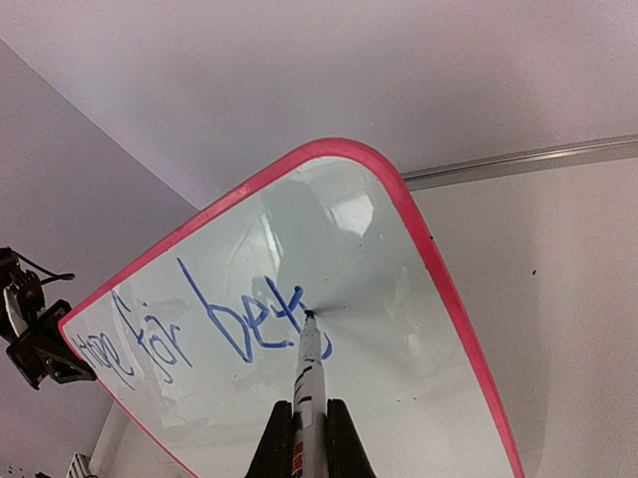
Checking: how far is the marker at pixel (x=307, y=368) from the spot at (x=78, y=119) (centimetres)? Round it. Answer in a sentence. That's roughly 90 cm.
Looking at this photo, what's the depth of the marker at pixel (x=307, y=368) (centimetres)? Round it. Tell me briefly. Maybe 10 cm.
What's the depth of the spot at (x=234, y=57) in this frame (centimetres)? Round it. Tell me briefly. Depth: 45 cm.
